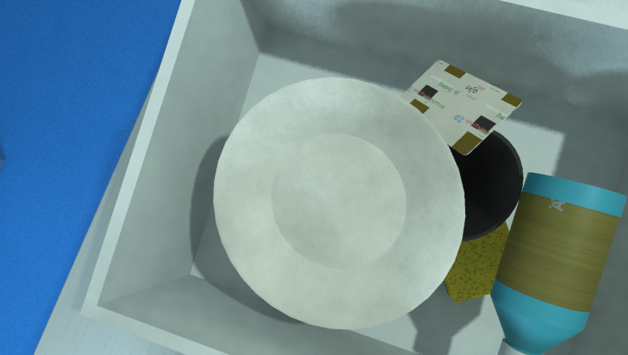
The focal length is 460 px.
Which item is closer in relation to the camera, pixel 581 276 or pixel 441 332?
pixel 581 276

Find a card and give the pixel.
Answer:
(460, 105)

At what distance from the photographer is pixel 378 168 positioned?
1.127 ft

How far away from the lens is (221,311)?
399mm

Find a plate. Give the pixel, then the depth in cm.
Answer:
(339, 203), 35.6 cm

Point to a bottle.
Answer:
(553, 262)

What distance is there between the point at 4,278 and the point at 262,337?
1.29 m

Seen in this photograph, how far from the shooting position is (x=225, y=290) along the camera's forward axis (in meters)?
0.47

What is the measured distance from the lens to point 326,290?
36.3 centimetres

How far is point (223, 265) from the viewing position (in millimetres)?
489

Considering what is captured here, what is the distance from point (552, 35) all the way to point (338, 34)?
0.20 meters

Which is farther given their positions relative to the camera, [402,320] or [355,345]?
[402,320]

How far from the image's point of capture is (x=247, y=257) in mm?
368

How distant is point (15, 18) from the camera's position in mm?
1382

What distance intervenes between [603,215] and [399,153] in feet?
0.45

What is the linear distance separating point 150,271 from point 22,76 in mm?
1263

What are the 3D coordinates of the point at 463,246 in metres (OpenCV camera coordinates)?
(0.137, 0.063, 0.424)

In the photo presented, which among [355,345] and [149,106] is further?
[355,345]

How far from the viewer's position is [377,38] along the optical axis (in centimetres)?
43.9

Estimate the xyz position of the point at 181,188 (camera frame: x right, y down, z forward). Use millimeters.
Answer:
(-117, 10, 407)
